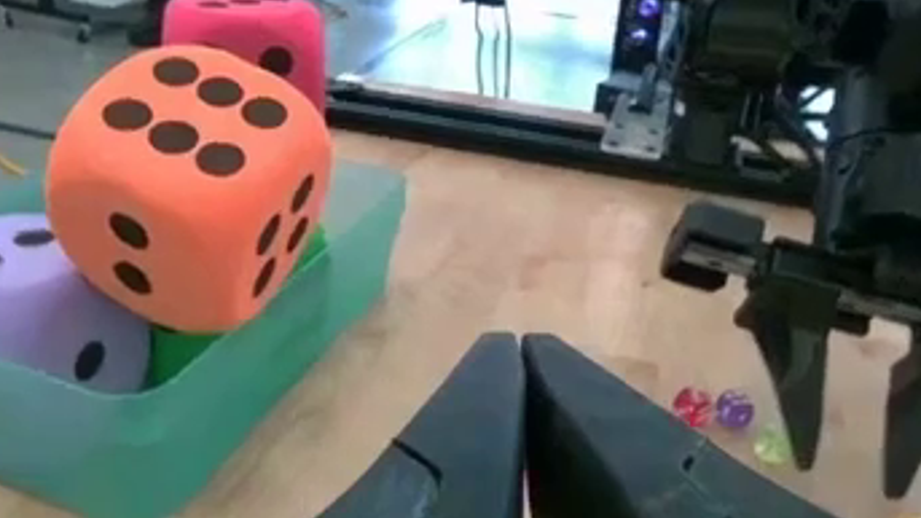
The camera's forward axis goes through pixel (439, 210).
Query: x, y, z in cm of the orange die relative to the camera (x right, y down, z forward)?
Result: [-8.3, -2.0, 29.3]
